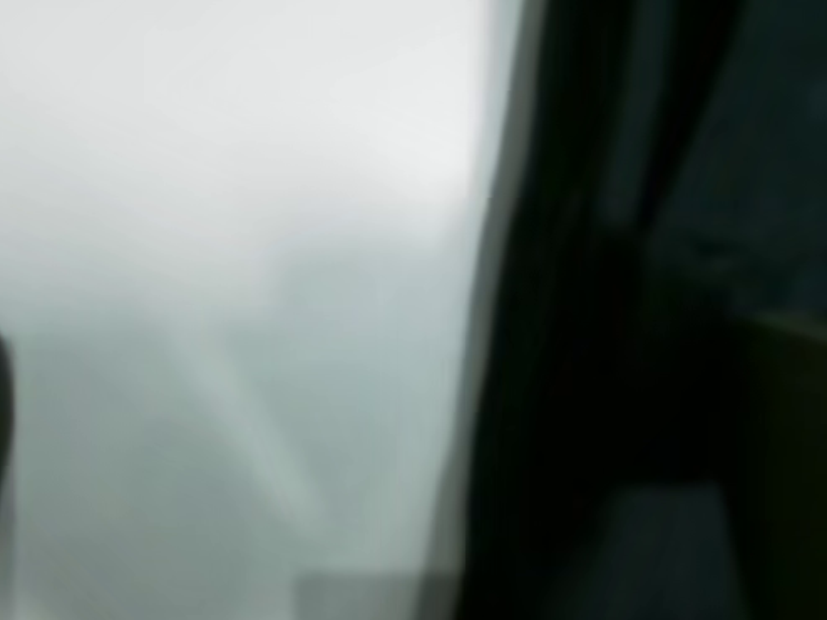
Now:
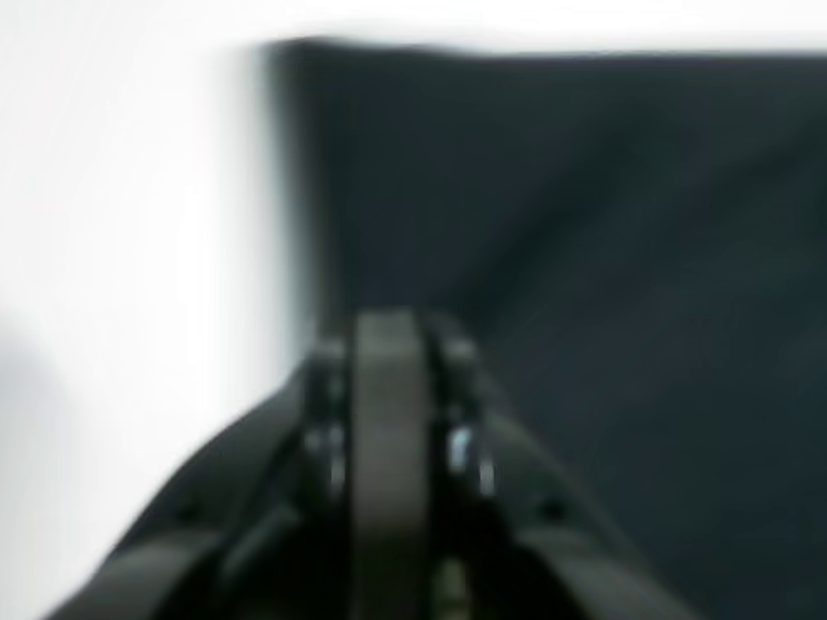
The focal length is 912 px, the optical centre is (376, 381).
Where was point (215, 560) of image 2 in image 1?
on the gripper
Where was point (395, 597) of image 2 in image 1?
moved
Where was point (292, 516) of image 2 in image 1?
on the gripper
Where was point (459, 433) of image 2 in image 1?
on the gripper
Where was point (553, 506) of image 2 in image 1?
on the gripper
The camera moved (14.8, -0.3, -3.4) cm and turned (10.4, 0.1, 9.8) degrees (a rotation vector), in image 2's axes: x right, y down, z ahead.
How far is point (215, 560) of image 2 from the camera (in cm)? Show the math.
Same point in image 1: it moves with the camera, so can't triangulate
Depth ~ 8.0 cm
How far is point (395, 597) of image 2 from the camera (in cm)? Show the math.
Same point in image 1: it moved, so can't triangulate
Depth ~ 9.9 cm
